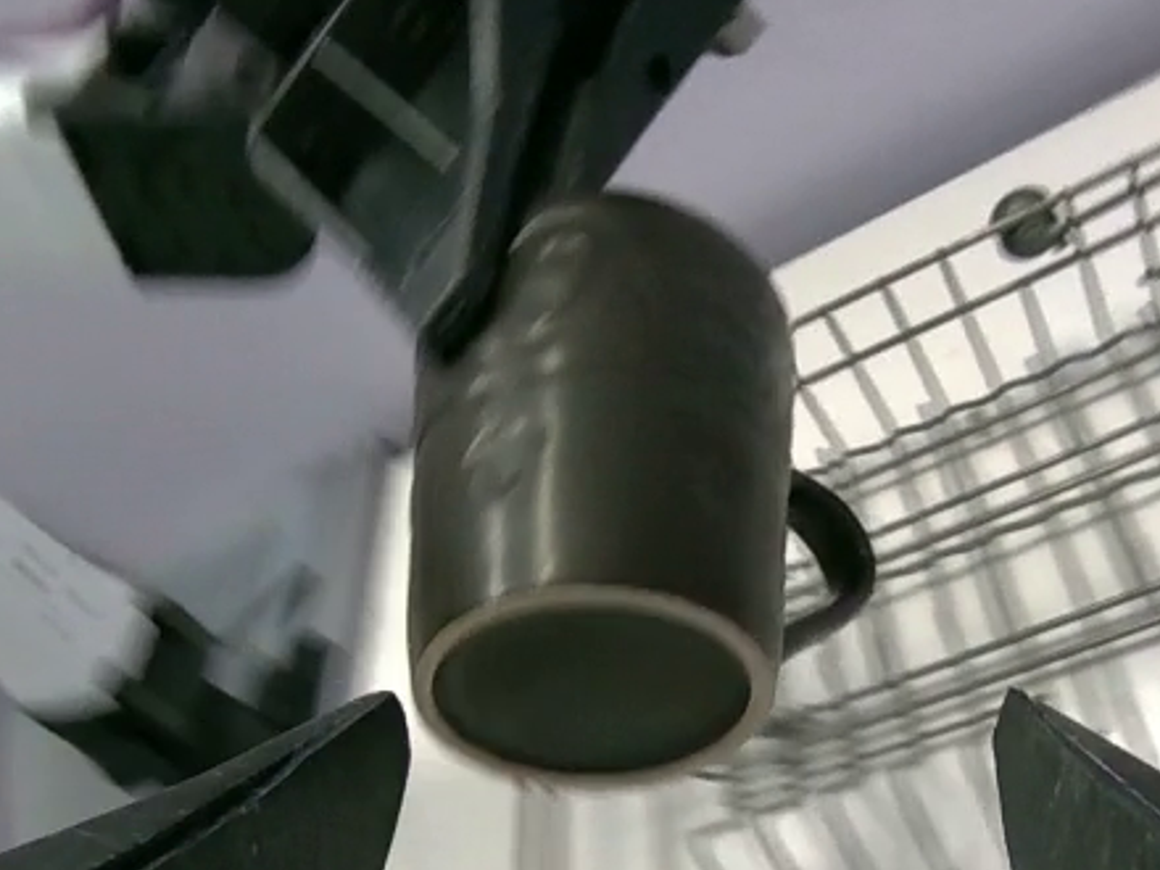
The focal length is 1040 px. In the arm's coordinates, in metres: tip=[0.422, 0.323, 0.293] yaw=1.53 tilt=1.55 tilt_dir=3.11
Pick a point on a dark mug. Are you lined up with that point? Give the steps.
Dark mug: at (610, 496)
Spot straight below the gripper: (695, 718)
Offset right in the picture ~ 0.005 m (measured in the arm's xy plane; from this camera angle, the point appears left of the landing spot)
Offset up in the picture ~ 0.013 m
Picture right, in the arm's axes = (cos(yaw), sin(yaw)) = (cos(1.53), sin(1.53)) = (0.041, 0.999)
Picture up, in the arm's axes = (-sin(yaw), cos(yaw)) = (-0.999, 0.041)
Move = offset right * picture right + offset up * picture up = 0.005 * (0.041, 0.999) + 0.013 * (-0.999, 0.041) = (-0.013, 0.006) m
Goal = tip + move = (0.422, 0.323) + (-0.013, 0.006) = (0.409, 0.329) m
Length of the move = sqrt((-0.013)**2 + 0.006**2) = 0.014 m
Lined up (within 0.02 m)? 0.014 < 0.02, so yes
